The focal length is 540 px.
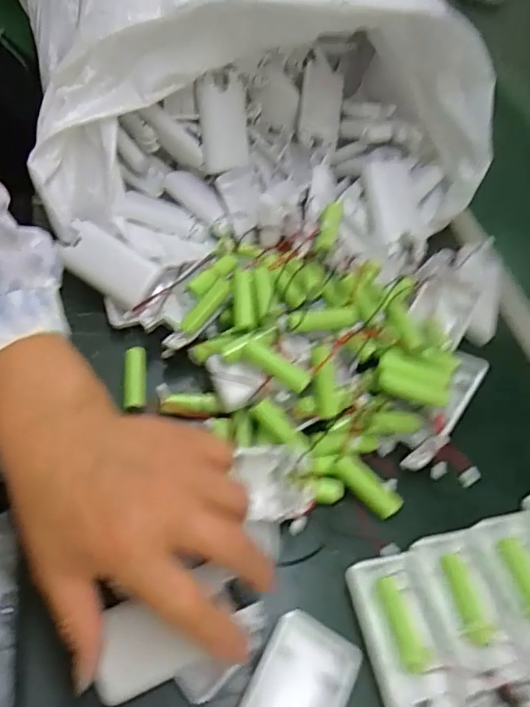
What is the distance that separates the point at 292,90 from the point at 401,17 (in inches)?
5.50

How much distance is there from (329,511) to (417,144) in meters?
0.36

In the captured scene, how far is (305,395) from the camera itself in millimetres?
401

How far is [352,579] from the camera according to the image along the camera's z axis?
14.13 inches

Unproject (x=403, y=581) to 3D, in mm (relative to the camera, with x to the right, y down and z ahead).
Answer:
(83, 138, 362)

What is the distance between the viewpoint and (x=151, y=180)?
0.51 metres

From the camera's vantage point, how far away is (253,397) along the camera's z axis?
0.39 meters

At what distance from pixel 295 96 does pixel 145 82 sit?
17.4cm

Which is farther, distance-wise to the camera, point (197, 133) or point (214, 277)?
point (197, 133)

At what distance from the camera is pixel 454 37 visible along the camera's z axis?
1.373 ft

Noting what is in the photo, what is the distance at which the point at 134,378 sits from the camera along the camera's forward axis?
415 millimetres

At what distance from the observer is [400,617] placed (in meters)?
0.35

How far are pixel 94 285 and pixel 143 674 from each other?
0.883 feet

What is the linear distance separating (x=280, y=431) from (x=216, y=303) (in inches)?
4.27

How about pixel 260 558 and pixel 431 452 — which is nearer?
pixel 260 558

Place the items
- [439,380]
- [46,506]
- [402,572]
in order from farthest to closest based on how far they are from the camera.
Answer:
[439,380] → [402,572] → [46,506]

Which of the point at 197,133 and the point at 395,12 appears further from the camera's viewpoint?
the point at 197,133

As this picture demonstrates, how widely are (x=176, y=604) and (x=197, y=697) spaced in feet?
0.27

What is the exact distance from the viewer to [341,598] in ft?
1.19

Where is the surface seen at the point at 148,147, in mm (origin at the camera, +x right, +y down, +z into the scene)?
(-113, -200, 499)

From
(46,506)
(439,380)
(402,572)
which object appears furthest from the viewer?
(439,380)

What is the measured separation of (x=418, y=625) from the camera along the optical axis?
1.154 feet

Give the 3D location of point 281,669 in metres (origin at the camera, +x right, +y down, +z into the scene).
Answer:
(0.007, 0.175, 0.329)
